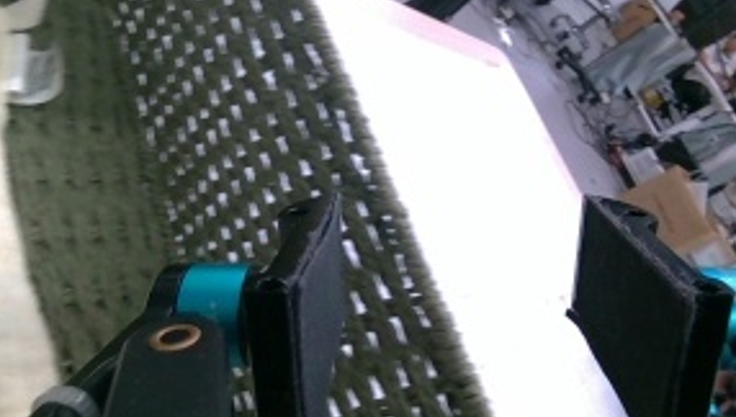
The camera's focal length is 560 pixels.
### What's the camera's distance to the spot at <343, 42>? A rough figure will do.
The camera is 45 centimetres from the spot at <343, 42>.

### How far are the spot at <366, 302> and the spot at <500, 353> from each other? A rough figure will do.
Estimated: 25 centimetres.

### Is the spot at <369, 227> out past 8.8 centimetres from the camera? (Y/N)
Y

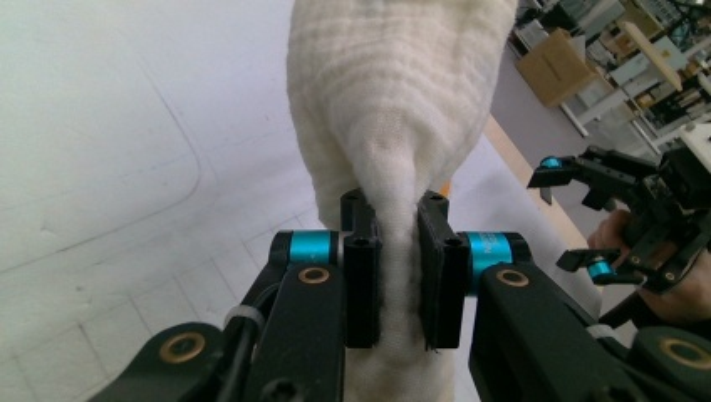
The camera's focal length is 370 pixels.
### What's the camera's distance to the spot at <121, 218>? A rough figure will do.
The camera is 17 centimetres from the spot at <121, 218>.

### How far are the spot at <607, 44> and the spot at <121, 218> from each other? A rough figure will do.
Estimated: 423 centimetres.

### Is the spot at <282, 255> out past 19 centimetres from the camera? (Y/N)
N

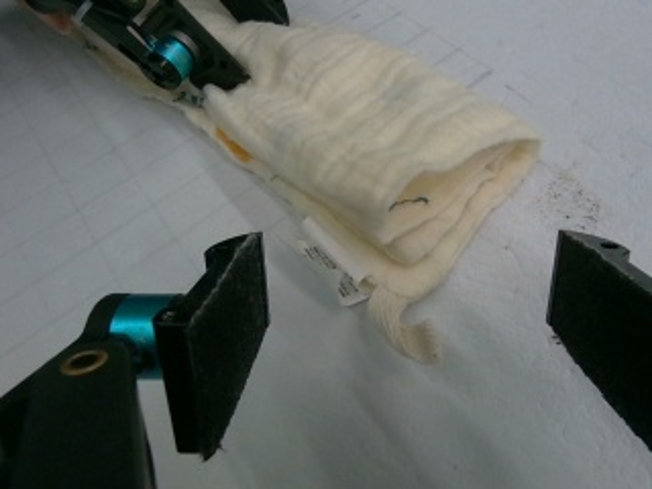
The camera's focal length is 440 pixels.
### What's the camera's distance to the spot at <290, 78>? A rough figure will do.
The camera is 16 centimetres from the spot at <290, 78>.

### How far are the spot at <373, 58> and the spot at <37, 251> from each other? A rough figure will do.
Estimated: 14 centimetres.

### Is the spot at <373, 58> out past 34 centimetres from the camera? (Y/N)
N

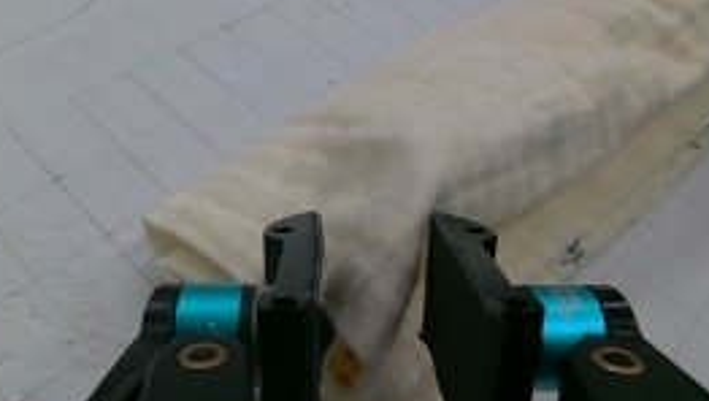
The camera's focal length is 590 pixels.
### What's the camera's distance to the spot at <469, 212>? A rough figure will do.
The camera is 12 centimetres from the spot at <469, 212>.

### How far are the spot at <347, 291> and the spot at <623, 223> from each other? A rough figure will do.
Estimated: 11 centimetres.

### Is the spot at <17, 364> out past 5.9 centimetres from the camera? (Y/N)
Y

